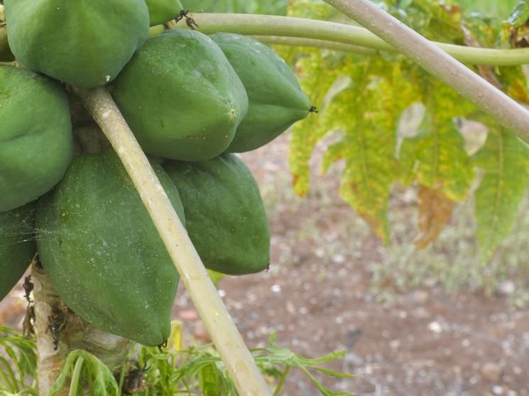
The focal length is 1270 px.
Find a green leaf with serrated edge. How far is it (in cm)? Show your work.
Position in the image: (367, 135)
Endpoints: (373, 57), (373, 231)
Apparent size = 231 - 57 = 174 px
Actual size ≈ 20.9 cm
Distance = focal length * actual size / apparent size = 1270 * 20.9 / 174 = 152.5 cm
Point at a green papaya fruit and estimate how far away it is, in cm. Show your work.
Position in the image: (108, 250)
Endpoints: (74, 158), (145, 344)
Apparent size = sqrt((145 - 74)^2 + (344 - 158)^2) = 199 px
Actual size ≈ 15.4 cm
Distance = focal length * actual size / apparent size = 1270 * 15.4 / 199 = 98.3 cm
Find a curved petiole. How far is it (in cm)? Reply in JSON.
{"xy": [373, 42], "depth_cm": 116.7}
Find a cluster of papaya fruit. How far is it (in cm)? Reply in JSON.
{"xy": [31, 117], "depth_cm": 95.8}
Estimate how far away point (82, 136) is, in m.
1.053
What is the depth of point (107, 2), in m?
0.949
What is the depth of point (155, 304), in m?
0.978
